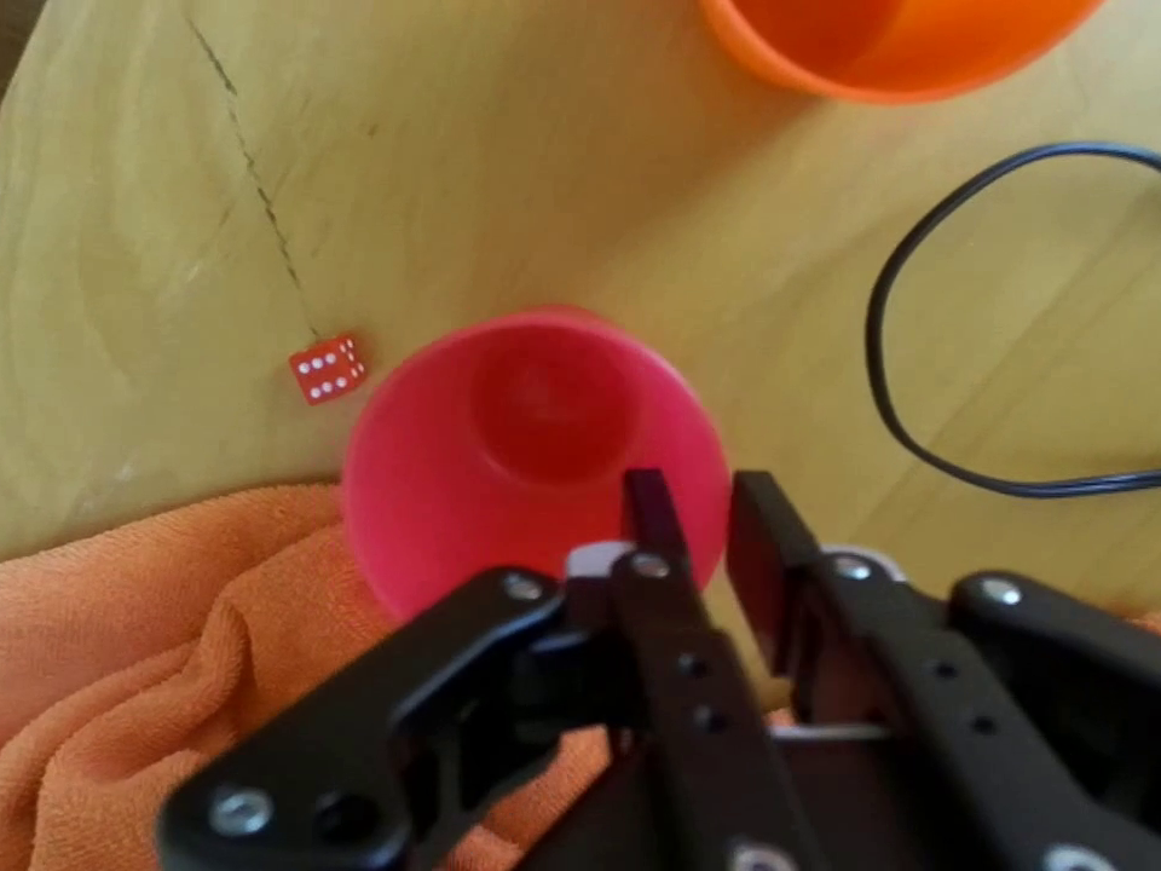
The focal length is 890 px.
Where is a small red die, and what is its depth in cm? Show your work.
Pixel: (330, 369)
Edges: (298, 384), (359, 356)
Apparent size = √((359 - 298)² + (384 - 356)²) = 67 px
Real size ≈ 1.8 cm
Distance = focal length · real size / apparent size = 890 · 1.8 / 67 = 23.9 cm
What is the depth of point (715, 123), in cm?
23.3
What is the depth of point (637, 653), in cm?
9.9
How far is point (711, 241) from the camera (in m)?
0.241
